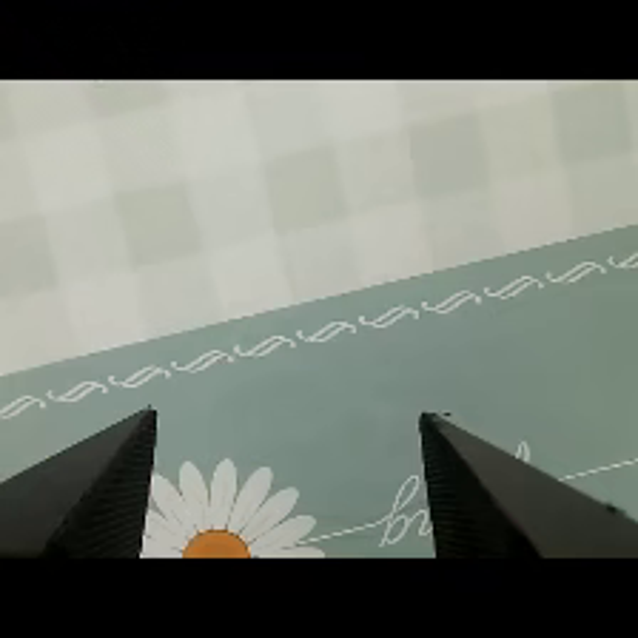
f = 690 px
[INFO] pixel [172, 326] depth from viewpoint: 36.6 cm.
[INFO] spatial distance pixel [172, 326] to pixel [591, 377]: 23.2 cm.
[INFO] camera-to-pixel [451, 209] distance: 36.3 cm.
